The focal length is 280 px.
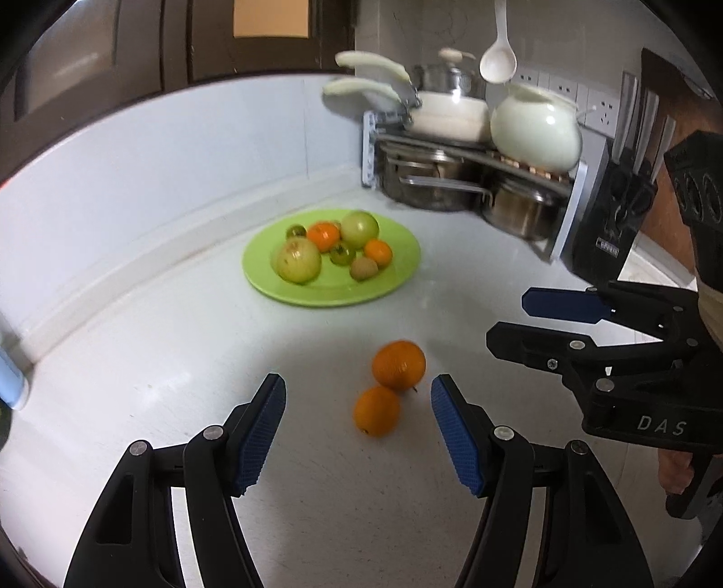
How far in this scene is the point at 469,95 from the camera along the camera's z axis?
340 millimetres

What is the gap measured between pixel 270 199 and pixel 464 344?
0.364 meters

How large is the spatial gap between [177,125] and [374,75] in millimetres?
405

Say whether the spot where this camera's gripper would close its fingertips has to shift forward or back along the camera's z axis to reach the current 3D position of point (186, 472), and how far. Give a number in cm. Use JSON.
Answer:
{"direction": "back", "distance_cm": 7.8}

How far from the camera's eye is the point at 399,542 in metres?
0.124

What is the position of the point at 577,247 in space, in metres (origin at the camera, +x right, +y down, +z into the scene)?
(0.361, -0.099, 0.347)

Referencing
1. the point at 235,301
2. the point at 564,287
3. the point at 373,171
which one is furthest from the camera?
the point at 373,171

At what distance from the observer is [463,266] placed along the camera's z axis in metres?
0.341

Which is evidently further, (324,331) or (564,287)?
(564,287)

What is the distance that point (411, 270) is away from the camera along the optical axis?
0.299 m

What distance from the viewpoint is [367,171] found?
509mm

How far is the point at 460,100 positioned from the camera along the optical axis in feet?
1.119

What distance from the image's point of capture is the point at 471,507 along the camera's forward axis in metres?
0.138

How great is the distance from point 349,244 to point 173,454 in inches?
11.59

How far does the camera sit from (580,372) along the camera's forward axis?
7.5 cm

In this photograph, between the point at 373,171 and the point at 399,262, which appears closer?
the point at 399,262

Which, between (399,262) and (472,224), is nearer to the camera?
(399,262)

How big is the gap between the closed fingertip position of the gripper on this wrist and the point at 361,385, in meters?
0.088

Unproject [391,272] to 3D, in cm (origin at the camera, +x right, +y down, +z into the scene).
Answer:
(3.6, -3.7, 30.4)

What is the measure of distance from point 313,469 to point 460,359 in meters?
0.153

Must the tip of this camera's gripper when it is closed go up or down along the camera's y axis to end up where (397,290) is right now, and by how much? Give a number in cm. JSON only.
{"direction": "up", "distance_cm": 5.3}

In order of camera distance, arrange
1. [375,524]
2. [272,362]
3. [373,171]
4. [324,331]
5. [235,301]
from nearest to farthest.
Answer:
[375,524] < [272,362] < [324,331] < [235,301] < [373,171]

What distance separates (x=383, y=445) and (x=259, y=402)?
11.9 cm

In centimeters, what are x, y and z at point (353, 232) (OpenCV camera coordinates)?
(-0.7, -8.9, 32.6)

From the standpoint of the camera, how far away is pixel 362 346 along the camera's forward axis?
244mm

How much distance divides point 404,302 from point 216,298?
21.1 cm

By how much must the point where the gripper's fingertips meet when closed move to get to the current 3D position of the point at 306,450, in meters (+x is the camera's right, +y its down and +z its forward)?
(-0.036, 0.065, 0.042)
